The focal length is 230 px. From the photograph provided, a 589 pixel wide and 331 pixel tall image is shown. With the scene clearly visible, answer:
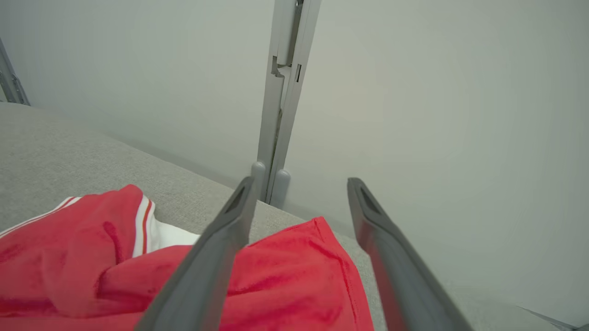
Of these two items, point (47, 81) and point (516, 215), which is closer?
point (516, 215)

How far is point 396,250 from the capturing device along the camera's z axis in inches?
2.76

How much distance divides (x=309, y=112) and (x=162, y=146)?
47.7 cm

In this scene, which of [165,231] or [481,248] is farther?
[481,248]

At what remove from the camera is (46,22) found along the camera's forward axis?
59.8 centimetres

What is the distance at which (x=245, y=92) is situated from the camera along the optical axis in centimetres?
51.7

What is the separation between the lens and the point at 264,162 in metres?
0.60

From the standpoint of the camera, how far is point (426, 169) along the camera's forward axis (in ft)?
1.55

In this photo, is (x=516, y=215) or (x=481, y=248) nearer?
(x=516, y=215)

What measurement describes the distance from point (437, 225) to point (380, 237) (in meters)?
0.56

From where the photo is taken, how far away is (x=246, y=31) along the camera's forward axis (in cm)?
45.2

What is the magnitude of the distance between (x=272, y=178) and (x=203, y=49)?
13.59 inches

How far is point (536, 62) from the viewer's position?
336 mm

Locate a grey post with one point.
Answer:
[281,92]

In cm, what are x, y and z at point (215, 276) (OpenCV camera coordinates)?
(-2.2, 3.1, 6.3)

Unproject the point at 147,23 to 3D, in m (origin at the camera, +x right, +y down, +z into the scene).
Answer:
(-0.332, -0.323, 0.508)

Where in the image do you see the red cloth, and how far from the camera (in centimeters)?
(285, 275), 21.7 centimeters

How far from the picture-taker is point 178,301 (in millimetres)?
54

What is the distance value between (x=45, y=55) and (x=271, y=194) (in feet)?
2.70
